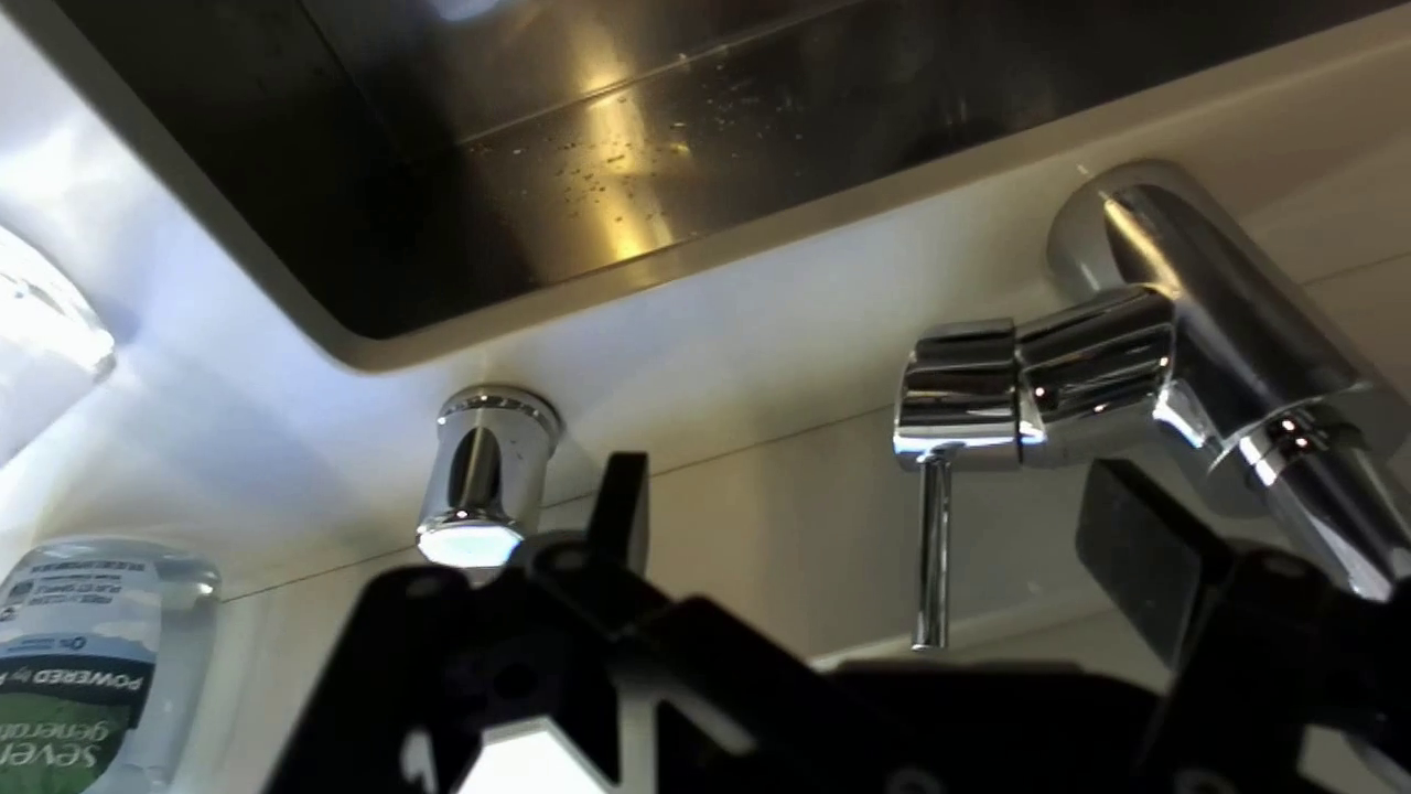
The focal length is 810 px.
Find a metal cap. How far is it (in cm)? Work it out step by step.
Position in the image: (487, 469)
Edges: (433, 464), (542, 491)
Apparent size = √((542 − 433)² + (491 − 464)²) = 112 px
Physical size ≈ 4.0 cm
Distance = focal length × physical size / apparent size = 810 × 4.0 / 112 = 28.9 cm
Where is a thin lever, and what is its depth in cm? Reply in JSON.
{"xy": [933, 562], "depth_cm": 23.3}
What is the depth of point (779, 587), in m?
0.30
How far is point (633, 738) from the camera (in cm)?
9.8
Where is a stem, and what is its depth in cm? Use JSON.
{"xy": [1235, 288], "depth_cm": 23.2}
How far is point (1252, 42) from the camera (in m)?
0.28
